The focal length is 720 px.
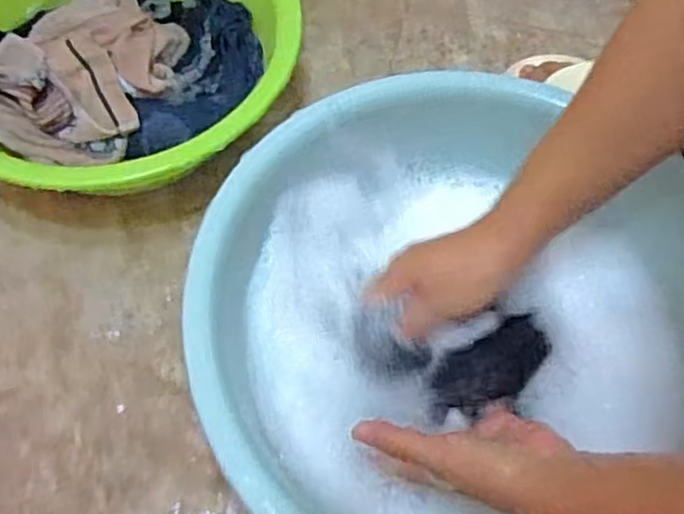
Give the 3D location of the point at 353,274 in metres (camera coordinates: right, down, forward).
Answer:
(0.009, 0.012, 0.592)

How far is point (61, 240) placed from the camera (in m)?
0.61

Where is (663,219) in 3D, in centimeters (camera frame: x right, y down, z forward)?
(25.1, -3.1, 57.2)

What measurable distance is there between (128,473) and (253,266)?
0.17m

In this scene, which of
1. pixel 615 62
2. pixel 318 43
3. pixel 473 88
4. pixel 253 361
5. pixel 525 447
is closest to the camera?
pixel 615 62

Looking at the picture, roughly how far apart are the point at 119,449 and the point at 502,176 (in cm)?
37.2

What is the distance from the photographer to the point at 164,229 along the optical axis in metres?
0.63

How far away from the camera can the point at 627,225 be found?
0.57 metres

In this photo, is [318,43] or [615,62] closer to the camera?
[615,62]

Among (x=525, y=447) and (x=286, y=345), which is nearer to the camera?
(x=525, y=447)

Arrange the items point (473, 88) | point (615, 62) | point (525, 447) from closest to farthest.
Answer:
point (615, 62)
point (525, 447)
point (473, 88)

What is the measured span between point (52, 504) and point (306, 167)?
0.989 feet

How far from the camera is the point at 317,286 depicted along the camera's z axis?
22.34 inches

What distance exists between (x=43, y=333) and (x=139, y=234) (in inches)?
4.42

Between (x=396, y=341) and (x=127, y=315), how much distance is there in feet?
0.76

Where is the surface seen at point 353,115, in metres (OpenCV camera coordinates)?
(0.009, -0.111, 0.551)

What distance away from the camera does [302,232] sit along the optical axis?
560 mm

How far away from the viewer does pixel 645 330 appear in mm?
545

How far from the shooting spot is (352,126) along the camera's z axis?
0.56 m

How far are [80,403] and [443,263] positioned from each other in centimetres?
29.7

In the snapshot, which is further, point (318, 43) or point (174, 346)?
point (318, 43)

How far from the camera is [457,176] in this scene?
0.61 meters

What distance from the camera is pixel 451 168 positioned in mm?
606
